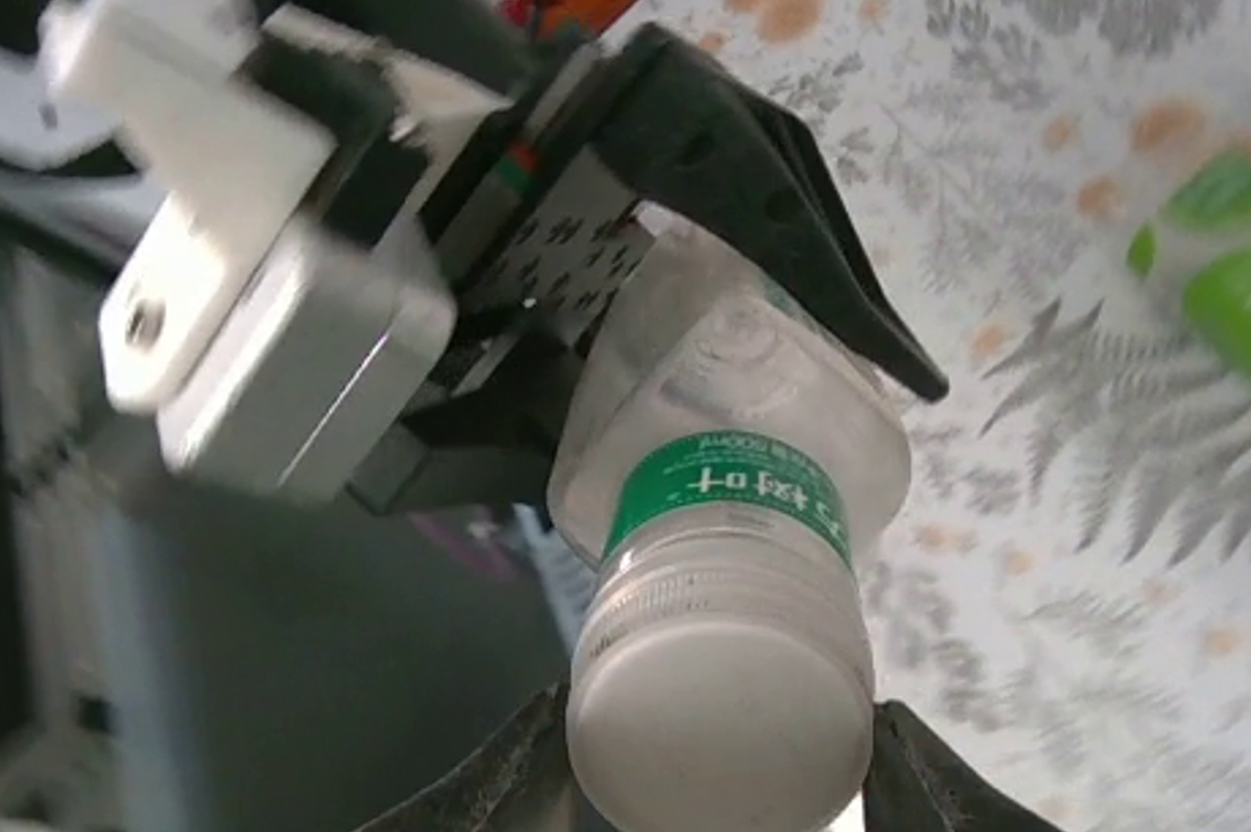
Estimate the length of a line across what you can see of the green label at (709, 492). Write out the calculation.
Physical size: about 3.2 cm
Endpoints: (623, 490), (838, 497)
Size in pixels = sqrt((838 - 623)^2 + (497 - 490)^2) = 215 px
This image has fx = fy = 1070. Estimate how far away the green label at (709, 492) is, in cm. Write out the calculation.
Distance from the camera = focal length * physical size / size in pixels = 1070 * 3.2 / 215 = 15.9 cm
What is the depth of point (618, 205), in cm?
21.1
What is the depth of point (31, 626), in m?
0.871
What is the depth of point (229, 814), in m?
0.692
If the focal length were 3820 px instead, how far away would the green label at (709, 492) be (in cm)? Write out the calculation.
Distance from the camera = focal length * physical size / size in pixels = 3820 * 3.2 / 215 = 56.9 cm
